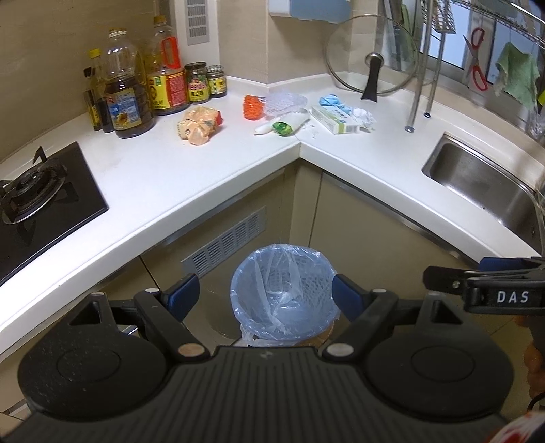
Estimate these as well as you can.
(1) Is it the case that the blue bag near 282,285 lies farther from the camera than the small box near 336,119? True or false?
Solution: true
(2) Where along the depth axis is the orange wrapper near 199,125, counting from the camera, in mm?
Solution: It's roughly 484 millimetres from the lens.
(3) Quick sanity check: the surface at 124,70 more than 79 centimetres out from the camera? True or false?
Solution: false
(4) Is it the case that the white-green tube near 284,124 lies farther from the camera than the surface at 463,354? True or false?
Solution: true
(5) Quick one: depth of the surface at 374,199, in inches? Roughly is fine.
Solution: 18 inches or so.
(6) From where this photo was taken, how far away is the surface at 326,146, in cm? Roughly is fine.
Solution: It's about 50 centimetres away.
